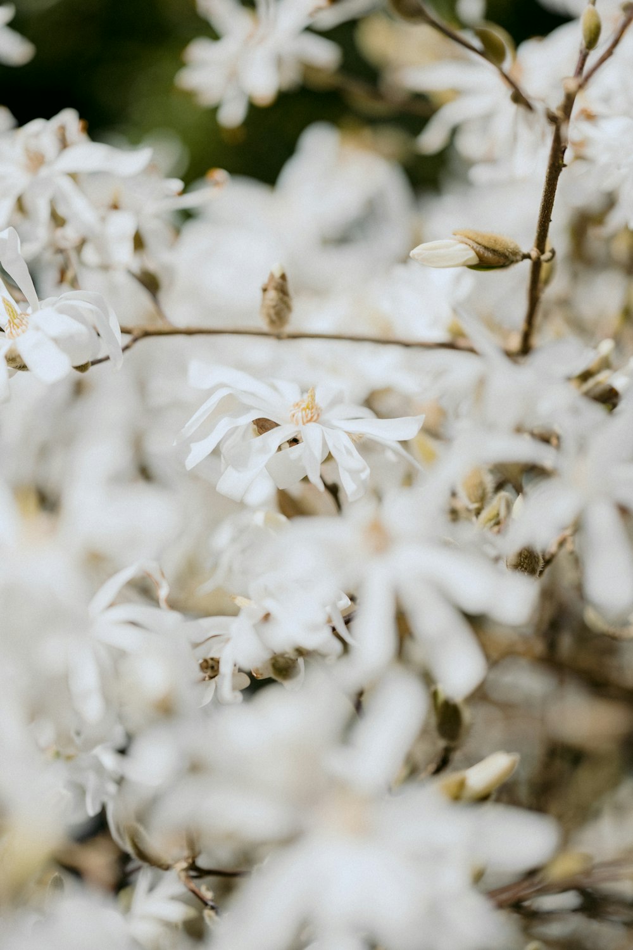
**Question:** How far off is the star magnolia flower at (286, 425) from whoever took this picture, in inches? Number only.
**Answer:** 15.5

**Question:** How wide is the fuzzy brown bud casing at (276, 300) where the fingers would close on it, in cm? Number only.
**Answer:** 1.1

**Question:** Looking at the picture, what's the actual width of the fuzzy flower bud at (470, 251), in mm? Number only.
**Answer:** 13

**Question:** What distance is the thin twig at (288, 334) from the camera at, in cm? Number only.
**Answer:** 44.8

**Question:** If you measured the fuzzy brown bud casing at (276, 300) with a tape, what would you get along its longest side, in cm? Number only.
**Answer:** 2.6

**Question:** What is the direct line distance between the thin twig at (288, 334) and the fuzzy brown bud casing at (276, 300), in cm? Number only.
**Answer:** 1.4

